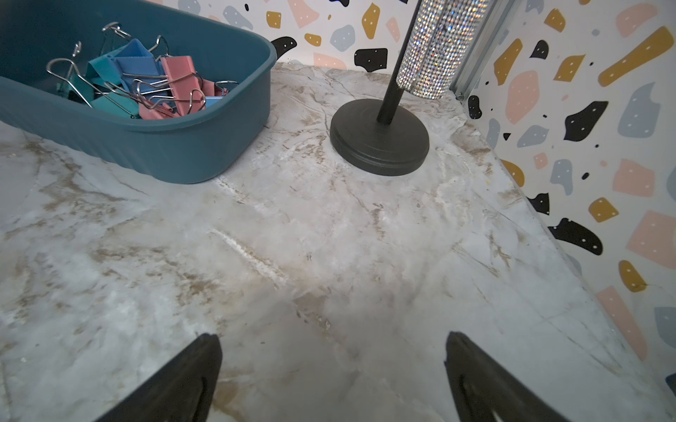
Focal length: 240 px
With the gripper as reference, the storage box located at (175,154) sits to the left.
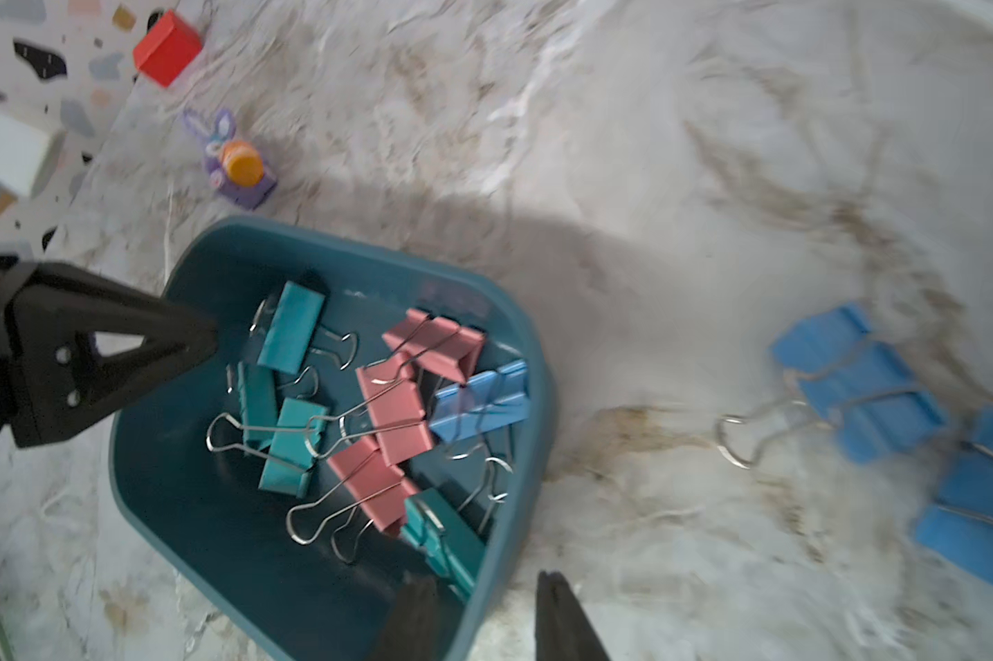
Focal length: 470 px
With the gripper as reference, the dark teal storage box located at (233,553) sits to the left.
